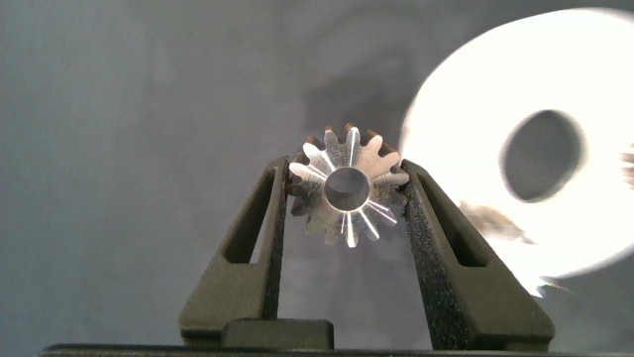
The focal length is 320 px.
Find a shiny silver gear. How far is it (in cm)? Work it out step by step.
Location: (333, 221)
Edge pixels: (292, 162), (390, 205)
Size in the image = sqrt((390 - 292)^2 + (205 - 162)^2) = 107 px
Real size: about 3.7 cm
Depth = focal length * real size / size in the image = 320 * 3.7 / 107 = 11.1 cm
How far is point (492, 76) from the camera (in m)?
0.157
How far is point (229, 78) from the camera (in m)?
0.173
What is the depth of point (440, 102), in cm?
16.2
